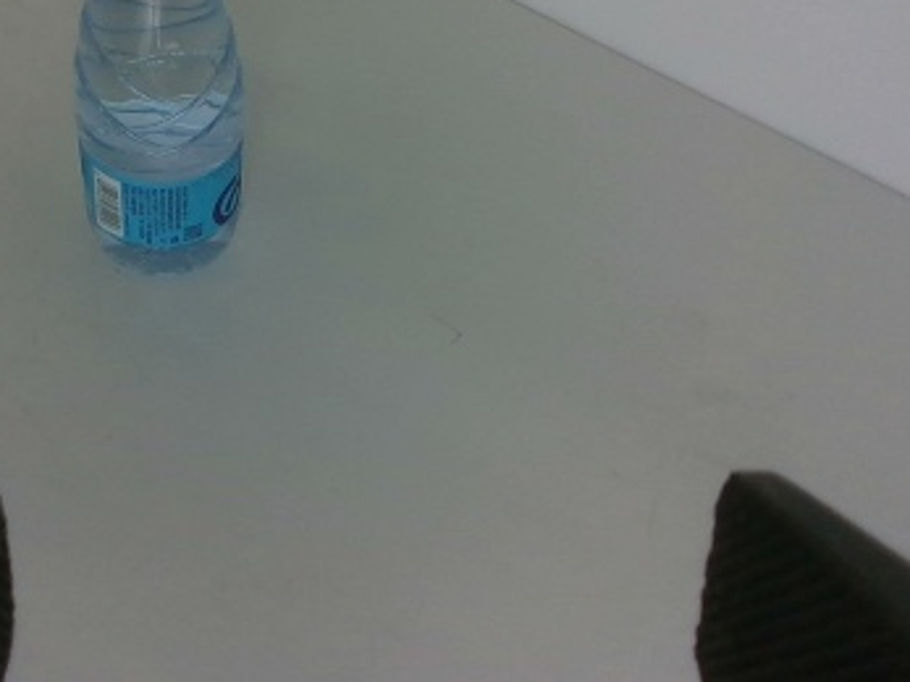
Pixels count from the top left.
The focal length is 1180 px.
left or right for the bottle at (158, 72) Left
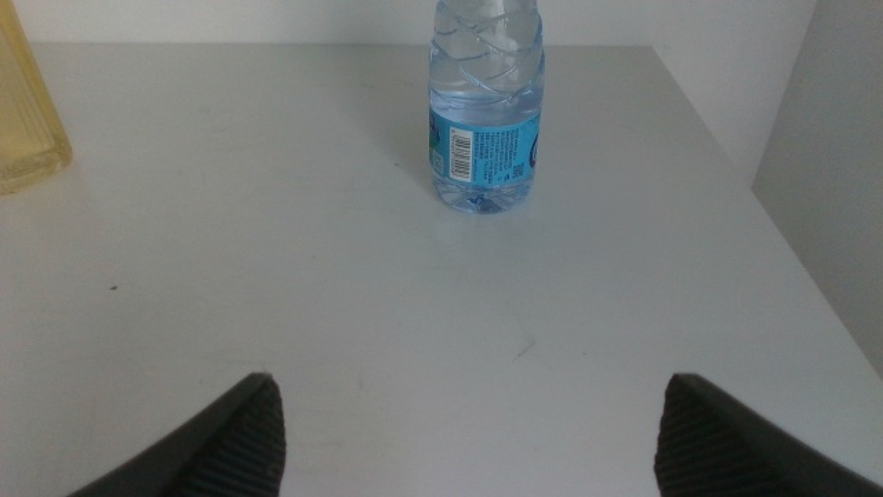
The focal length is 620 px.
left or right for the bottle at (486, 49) Right
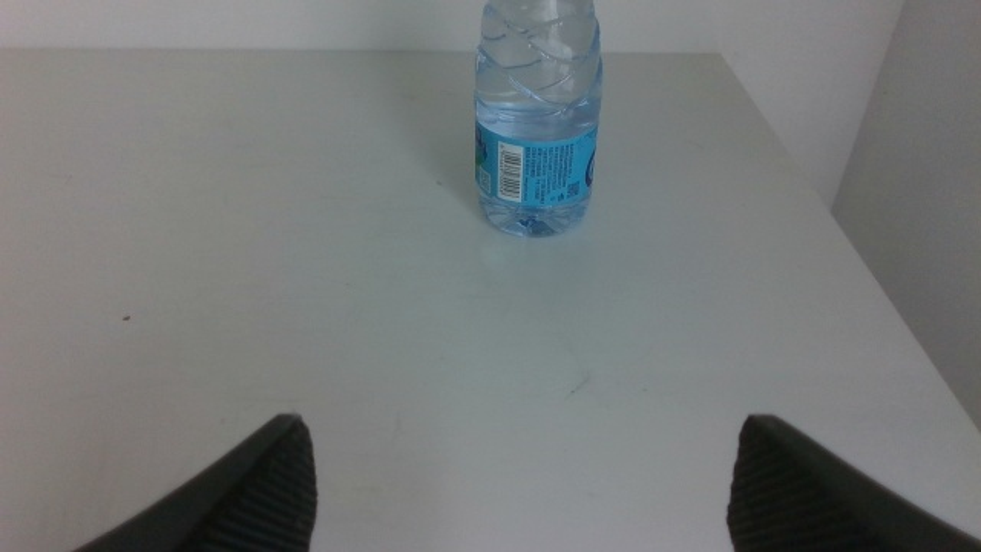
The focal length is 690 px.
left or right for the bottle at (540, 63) Right
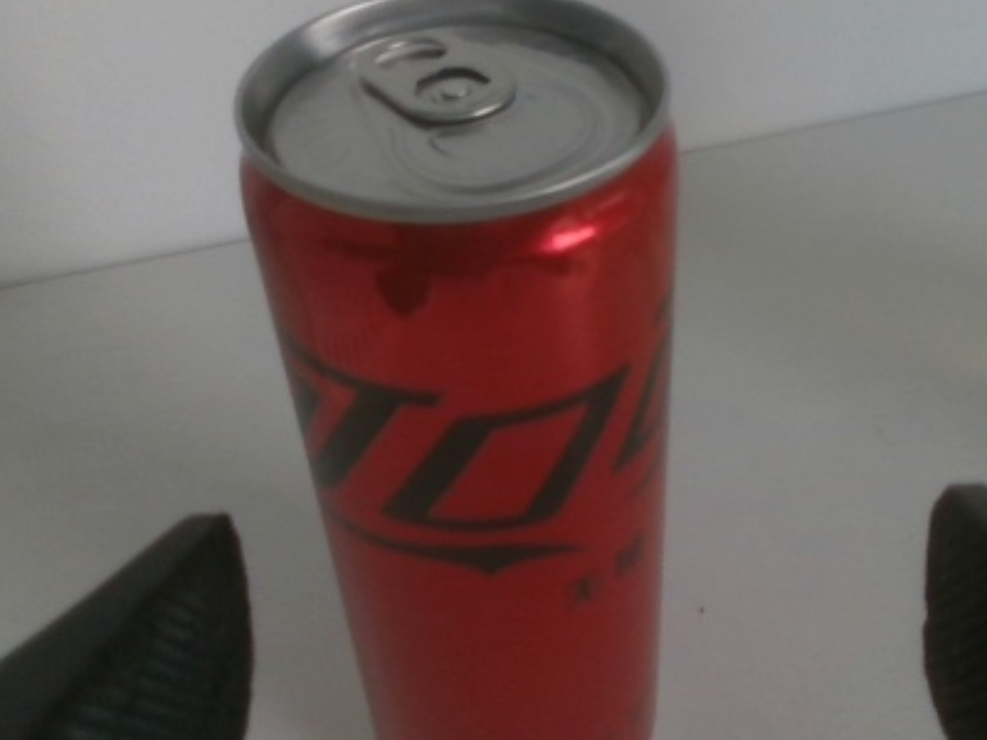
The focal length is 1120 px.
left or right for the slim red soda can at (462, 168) Left
